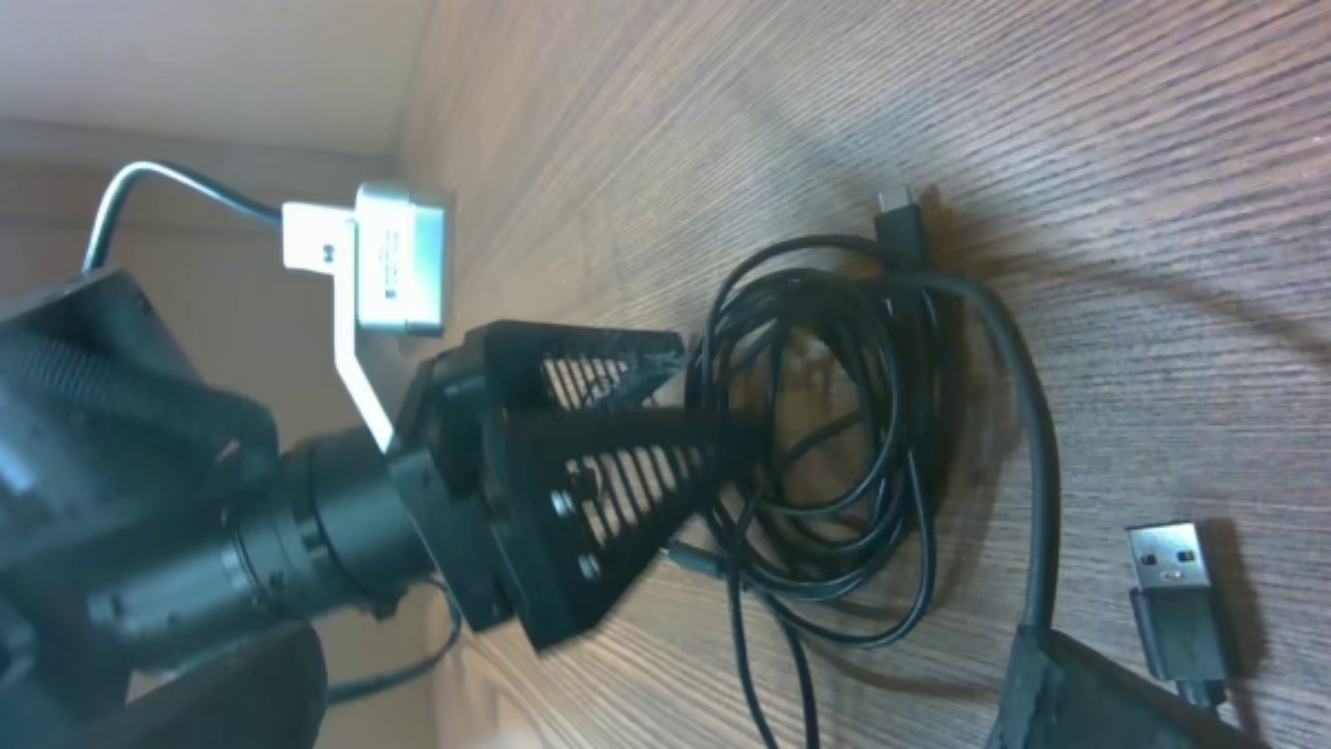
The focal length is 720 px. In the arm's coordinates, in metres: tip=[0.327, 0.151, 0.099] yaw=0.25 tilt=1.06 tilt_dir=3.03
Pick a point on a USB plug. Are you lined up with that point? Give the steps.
USB plug: pixel (1181, 603)
Spot straight below the gripper: (1120, 535)
Error right in the image: about 0.013 m
Error up in the image: about -0.010 m
Image right, in the arm's axes = (cos(yaw), sin(yaw)) = (cos(0.25), sin(0.25)) = (0.969, 0.247)
Image up, in the arm's axes = (-sin(yaw), cos(yaw)) = (-0.247, 0.969)
Move = error right * image right + error up * image up = 0.013 * (0.969, 0.247) + (-0.010) * (-0.247, 0.969) = (0.015, -0.006) m
New position = tip + move = (0.327, 0.151) + (0.015, -0.006) = (0.342, 0.145) m
Distance to move = sqrt(0.015^2 + (-0.006)^2) = 0.016 m
Lined up (within 0.02 m)? 0.016 < 0.02, so yes
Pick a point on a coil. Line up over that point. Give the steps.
Coil: pixel (844, 444)
Spot straight below the gripper: (1120, 535)
Error right in the image: about -0.084 m
Error up in the image: about 0.006 m
Image right, in the arm's axes = (cos(yaw), sin(yaw)) = (cos(0.25), sin(0.25)) = (0.969, 0.247)
Image up, in the arm's axes = (-sin(yaw), cos(yaw)) = (-0.247, 0.969)
Move = error right * image right + error up * image up = -0.084 * (0.969, 0.247) + 0.006 * (-0.247, 0.969) = (-0.083, -0.015) m
New position = tip + move = (0.327, 0.151) + (-0.083, -0.015) = (0.244, 0.136) m
Distance to move = sqrt((-0.083)^2 + (-0.015)^2) = 0.084 m
Already lined up (within 0.02 m)? 0.084 >= 0.02, so no
